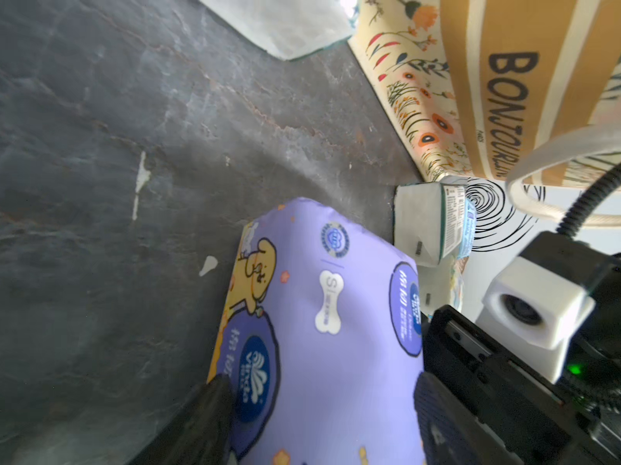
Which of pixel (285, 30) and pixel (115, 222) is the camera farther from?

I think pixel (285, 30).

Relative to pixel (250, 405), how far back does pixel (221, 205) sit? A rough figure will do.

Roughly 52 mm farther from the camera.

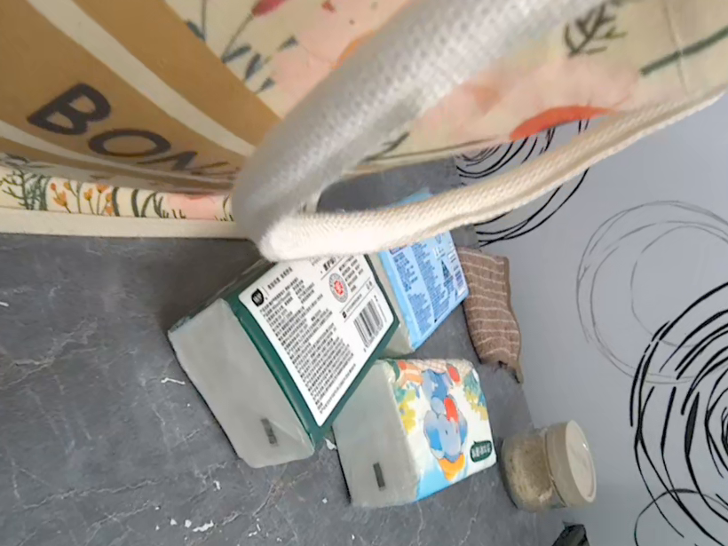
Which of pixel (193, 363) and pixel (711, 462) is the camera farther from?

I think pixel (711, 462).

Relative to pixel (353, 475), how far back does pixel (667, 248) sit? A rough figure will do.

Roughly 320 mm farther from the camera.

